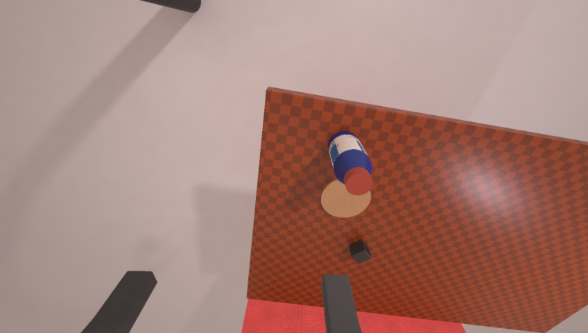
What's the additional depth of the spot at (31, 134) compared with the coaster at (342, 200)?
(A) 0.410 meters
(B) 0.805 meters
B
Check the photo: how much farther is the spot at (387, 104) than the bottle at (350, 162)?
(A) 0.809 meters
(B) 0.475 meters
(C) 0.280 meters
(D) 0.164 meters
A
which is nearer, the spot at (168, 78) or the cube at (360, 251)
(A) the cube at (360, 251)
(B) the spot at (168, 78)
A
please estimate depth for the spot at (116, 188)
(A) 1.360 meters
(B) 0.638 meters
A
Say which is more distant from the camera: the spot at (437, 109) or the spot at (156, 248).
(A) the spot at (156, 248)
(B) the spot at (437, 109)
A
Give the 3D distance separating the spot at (116, 188) and the bottle at (350, 162).
(A) 1.608 meters
(B) 2.895 meters
(C) 0.894 meters
A
